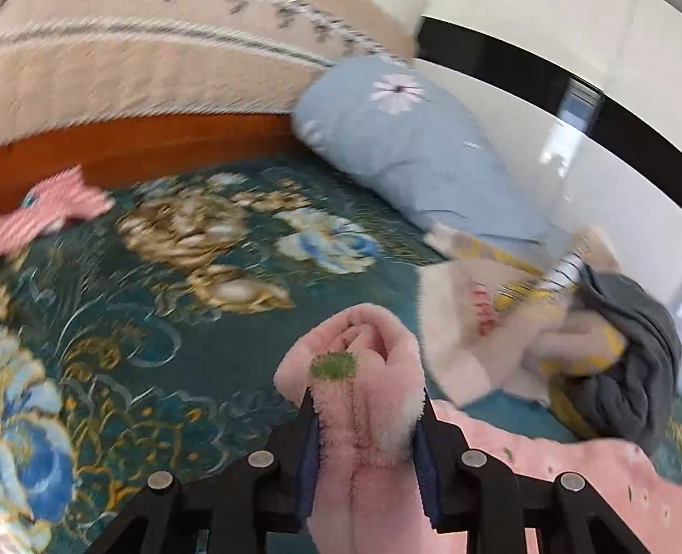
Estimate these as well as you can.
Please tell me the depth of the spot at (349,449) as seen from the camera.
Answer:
roughly 10 cm
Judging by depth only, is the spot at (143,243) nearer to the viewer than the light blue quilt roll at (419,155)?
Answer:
yes
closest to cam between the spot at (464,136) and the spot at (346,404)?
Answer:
the spot at (346,404)
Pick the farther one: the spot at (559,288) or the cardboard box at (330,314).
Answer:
not in this picture
